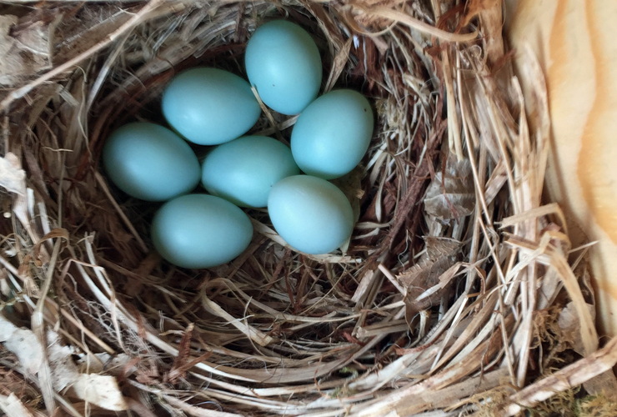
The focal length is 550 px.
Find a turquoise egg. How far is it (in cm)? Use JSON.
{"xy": [200, 231], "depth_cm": 11.3}
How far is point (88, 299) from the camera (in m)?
0.10
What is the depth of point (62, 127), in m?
0.11
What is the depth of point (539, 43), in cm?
9.1
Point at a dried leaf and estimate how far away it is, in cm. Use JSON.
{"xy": [429, 274], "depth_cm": 10.7}
